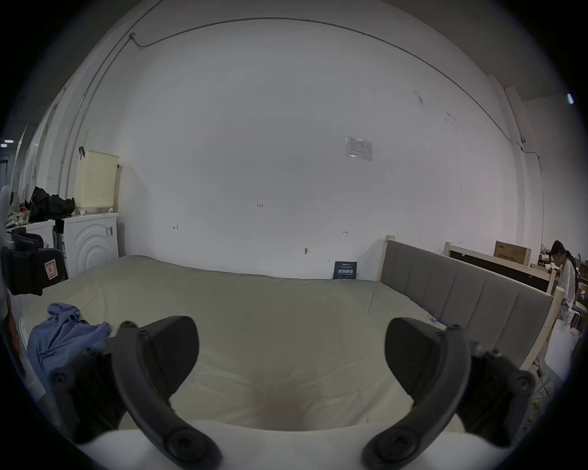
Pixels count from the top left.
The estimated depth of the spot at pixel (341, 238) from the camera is 121.1 centimetres.
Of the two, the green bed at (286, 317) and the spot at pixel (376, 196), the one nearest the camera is the green bed at (286, 317).
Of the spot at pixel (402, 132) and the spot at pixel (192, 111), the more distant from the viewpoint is the spot at pixel (402, 132).
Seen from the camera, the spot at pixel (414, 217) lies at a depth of 124.1 centimetres.
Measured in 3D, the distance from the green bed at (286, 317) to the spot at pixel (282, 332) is 10.3 centimetres.
